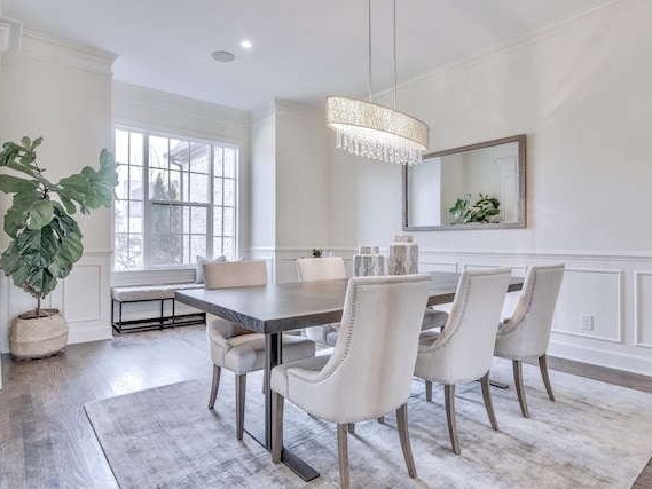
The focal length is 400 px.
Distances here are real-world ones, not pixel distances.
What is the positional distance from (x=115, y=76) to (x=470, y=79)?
404 cm

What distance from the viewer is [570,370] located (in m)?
3.16

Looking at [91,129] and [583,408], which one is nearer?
[583,408]

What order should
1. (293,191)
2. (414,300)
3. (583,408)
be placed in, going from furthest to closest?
(293,191), (583,408), (414,300)

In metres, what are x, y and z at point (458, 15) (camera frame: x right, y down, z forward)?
(1.12, -1.93, 3.34)

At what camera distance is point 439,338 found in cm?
201

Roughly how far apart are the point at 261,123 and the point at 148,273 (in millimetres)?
2588

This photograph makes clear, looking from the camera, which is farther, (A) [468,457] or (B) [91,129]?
(B) [91,129]

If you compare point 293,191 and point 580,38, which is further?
point 293,191

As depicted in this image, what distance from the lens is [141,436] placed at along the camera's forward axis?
215 cm

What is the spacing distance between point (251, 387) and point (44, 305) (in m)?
2.53

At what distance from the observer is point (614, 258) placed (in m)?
3.15

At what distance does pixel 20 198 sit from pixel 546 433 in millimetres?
4020

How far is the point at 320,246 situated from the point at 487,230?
104 inches

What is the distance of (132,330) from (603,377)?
4662mm

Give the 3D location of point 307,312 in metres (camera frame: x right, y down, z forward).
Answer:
(-0.08, 0.29, 1.71)

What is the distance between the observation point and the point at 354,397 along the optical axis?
5.15 ft

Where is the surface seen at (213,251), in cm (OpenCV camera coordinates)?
(-162, 10, 581)

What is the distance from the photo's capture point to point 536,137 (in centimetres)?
362

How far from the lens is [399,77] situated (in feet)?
15.3

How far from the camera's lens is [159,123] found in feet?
17.2

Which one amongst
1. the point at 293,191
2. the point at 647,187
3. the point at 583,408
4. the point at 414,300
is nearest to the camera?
the point at 414,300

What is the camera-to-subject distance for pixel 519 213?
3.71 m
